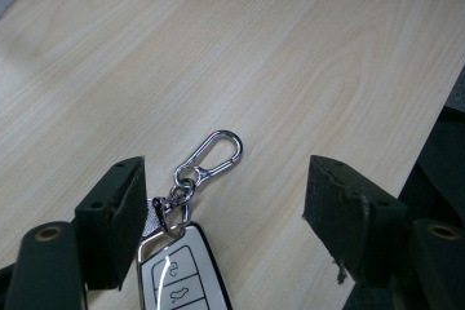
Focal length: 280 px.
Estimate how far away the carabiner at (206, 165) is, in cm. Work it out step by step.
True span ~ 4.3 cm
Opposite edges: (184, 188), (236, 136)
Span in pixels = sqrt((236 - 184)**2 + (188 - 136)**2) = 74 px
Depth = focal length * true span / span in pixels = 280 * 4.3 / 74 = 16.3 cm
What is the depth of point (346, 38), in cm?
19.9
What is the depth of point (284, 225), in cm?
14.7
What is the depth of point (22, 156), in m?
0.164
